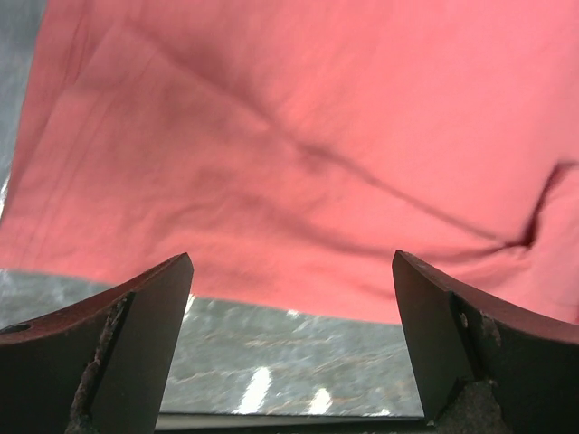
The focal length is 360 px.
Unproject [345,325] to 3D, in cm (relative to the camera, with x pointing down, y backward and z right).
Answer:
(9.0, -29.6, 4.2)

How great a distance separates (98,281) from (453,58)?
0.278 m

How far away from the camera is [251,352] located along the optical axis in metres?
0.264

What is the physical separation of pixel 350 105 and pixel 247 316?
0.162 m

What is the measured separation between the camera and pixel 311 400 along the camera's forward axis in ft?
1.014

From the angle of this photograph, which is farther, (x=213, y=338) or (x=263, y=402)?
(x=263, y=402)

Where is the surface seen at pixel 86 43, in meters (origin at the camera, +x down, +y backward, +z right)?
(-0.082, -0.164, -0.098)

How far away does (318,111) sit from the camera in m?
0.224

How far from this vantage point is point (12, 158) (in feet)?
0.548

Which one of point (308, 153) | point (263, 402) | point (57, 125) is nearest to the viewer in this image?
point (57, 125)

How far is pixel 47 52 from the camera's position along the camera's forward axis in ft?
0.525

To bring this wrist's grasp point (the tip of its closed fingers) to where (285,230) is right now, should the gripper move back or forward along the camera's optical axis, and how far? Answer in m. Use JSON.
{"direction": "forward", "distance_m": 0.092}

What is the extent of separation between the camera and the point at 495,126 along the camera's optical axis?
292 mm

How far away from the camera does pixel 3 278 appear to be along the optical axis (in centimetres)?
18.1

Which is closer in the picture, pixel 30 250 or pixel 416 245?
pixel 30 250

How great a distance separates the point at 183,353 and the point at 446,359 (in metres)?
0.192

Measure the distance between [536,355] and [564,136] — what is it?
364mm

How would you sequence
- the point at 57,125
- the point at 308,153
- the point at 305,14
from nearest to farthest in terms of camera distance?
the point at 57,125
the point at 305,14
the point at 308,153

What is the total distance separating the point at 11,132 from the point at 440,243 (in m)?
0.303

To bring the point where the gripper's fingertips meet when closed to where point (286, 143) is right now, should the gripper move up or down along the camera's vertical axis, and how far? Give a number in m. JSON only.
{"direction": "up", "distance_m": 0.066}

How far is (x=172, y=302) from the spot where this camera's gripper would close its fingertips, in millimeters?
49

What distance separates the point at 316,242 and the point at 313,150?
0.067 meters

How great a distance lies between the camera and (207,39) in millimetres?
185

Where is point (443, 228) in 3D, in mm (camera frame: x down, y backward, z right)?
(8, -303, 128)

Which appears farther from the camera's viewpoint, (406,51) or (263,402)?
(263,402)

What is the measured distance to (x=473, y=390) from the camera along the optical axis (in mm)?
83

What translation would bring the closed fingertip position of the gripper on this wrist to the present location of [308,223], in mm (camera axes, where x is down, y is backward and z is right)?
(-15, -98, 12)
